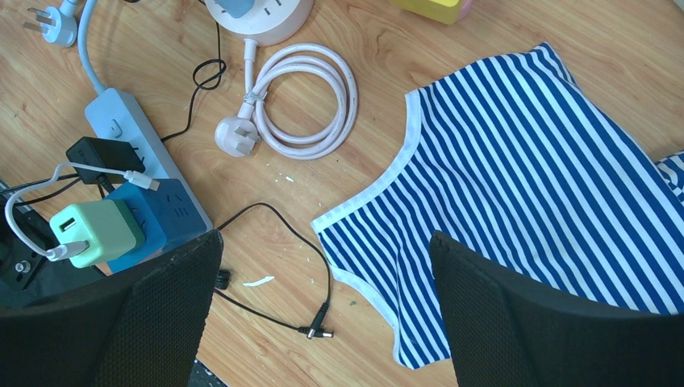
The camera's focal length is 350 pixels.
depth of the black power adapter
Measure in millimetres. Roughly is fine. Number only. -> 288
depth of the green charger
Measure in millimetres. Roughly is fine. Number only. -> 234
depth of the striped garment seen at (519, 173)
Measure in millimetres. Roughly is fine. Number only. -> 283
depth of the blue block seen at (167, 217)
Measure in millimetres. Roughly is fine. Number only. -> 282
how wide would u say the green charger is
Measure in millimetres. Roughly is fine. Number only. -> 44
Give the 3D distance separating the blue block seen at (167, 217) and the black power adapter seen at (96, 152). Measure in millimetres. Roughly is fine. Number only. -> 83
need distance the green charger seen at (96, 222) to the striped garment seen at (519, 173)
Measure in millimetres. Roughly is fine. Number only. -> 319
